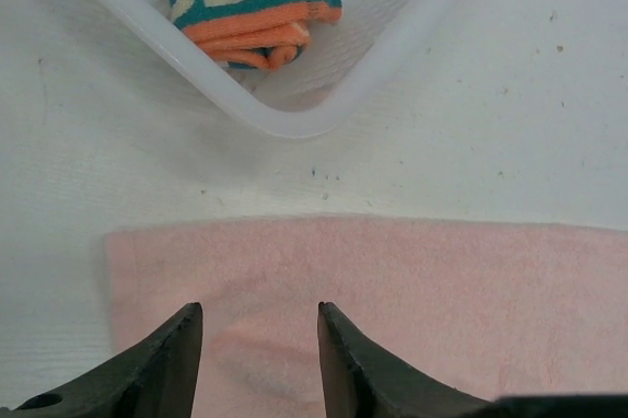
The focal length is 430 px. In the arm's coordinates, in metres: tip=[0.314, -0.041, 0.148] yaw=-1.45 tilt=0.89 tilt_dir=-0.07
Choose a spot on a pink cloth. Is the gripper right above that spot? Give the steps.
Pink cloth: at (498, 310)
Going straight down, the gripper lands at: (220, 278)
Gap right in the picture ≈ 0.221 m
Gap up in the picture ≈ -0.028 m
Picture right, in the arm's axes = (cos(yaw), sin(yaw)) = (cos(-1.45), sin(-1.45)) = (0.121, -0.993)
Picture up, in the arm's axes = (-sin(yaw), cos(yaw)) = (0.993, 0.121)
Move = gap right × picture right + gap up × picture up = 0.221 × (0.121, -0.993) + (-0.028) × (0.993, 0.121) = (-0.001, -0.223) m
Target = tip + move = (0.314, -0.041) + (-0.001, -0.223) = (0.313, -0.264) m
Length of the move = √((-0.001)² + (-0.223)²) = 0.223 m
Lined up (within 0.02 m)? 0.223 ≥ 0.02, so no
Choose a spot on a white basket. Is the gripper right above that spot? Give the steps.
White basket: at (337, 71)
Going straight down, the gripper lands at: (220, 278)
Gap right in the picture ≈ 0.050 m
Gap up in the picture ≈ 0.110 m
Picture right, in the arm's axes = (cos(yaw), sin(yaw)) = (cos(-1.45), sin(-1.45)) = (0.121, -0.993)
Picture up, in the arm's axes = (-sin(yaw), cos(yaw)) = (0.993, 0.121)
Move = gap right × picture right + gap up × picture up = 0.050 × (0.121, -0.993) + 0.110 × (0.993, 0.121) = (0.115, -0.036) m
Target = tip + move = (0.314, -0.041) + (0.115, -0.036) = (0.429, -0.077) m
Length of the move = √(0.115² + (-0.036)²) = 0.121 m
Lined up (within 0.02 m)? 0.121 ≥ 0.02, so no
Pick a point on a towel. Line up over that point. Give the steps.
Towel: at (247, 16)
Going straight down, the gripper lands at: (220, 278)
Gap right in the picture ≈ 0.008 m
Gap up in the picture ≈ 0.145 m
Picture right, in the arm's axes = (cos(yaw), sin(yaw)) = (cos(-1.45), sin(-1.45)) = (0.121, -0.993)
Picture up, in the arm's axes = (-sin(yaw), cos(yaw)) = (0.993, 0.121)
Move = gap right × picture right + gap up × picture up = 0.008 × (0.121, -0.993) + 0.145 × (0.993, 0.121) = (0.145, 0.010) m
Target = tip + move = (0.314, -0.041) + (0.145, 0.010) = (0.459, -0.031) m
Length of the move = √(0.145² + 0.010²) = 0.145 m
Lined up to begin with (within 0.02 m)? 0.145 ≥ 0.02, so no
